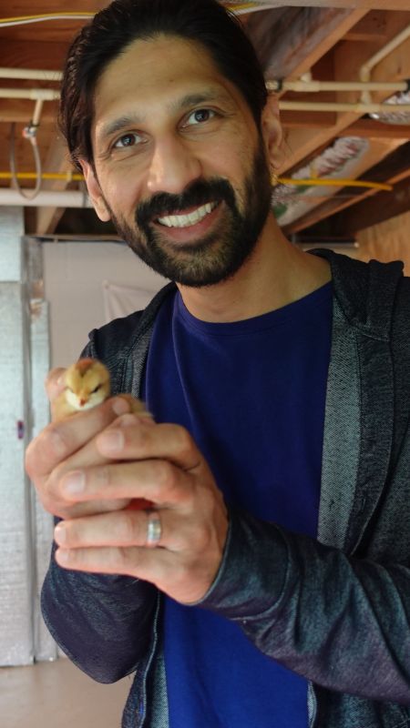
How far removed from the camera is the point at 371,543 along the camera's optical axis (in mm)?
1017

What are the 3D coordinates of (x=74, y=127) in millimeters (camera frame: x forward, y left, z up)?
(1306, 222, 402)

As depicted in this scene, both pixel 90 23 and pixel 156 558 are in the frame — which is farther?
pixel 90 23

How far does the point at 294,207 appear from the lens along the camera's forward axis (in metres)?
4.45

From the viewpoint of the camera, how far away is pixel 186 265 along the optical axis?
1094 millimetres

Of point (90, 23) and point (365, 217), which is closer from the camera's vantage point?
point (90, 23)

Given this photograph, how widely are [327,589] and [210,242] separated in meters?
0.52

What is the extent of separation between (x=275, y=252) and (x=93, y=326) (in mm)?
4060

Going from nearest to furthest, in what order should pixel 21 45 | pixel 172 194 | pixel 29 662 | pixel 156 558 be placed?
pixel 156 558 → pixel 172 194 → pixel 21 45 → pixel 29 662

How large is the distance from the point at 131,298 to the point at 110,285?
0.55 ft

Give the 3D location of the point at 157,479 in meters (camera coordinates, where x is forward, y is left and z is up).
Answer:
(0.70, 0.04, -0.10)

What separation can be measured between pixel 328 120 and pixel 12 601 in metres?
3.62

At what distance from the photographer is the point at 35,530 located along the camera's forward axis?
5.09 meters

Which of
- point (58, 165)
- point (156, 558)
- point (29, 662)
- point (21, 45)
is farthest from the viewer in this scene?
point (29, 662)

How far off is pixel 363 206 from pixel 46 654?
3.77m

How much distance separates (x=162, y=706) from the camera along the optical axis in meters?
1.11

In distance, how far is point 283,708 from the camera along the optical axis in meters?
1.02

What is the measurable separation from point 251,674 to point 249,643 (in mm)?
41

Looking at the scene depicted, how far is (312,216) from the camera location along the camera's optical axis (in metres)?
5.00

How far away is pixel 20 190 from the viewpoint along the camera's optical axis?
11.3 ft

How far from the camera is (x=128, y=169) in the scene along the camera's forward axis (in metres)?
1.11

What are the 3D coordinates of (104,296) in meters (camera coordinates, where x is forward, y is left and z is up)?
(5.16, 0.68, 0.46)
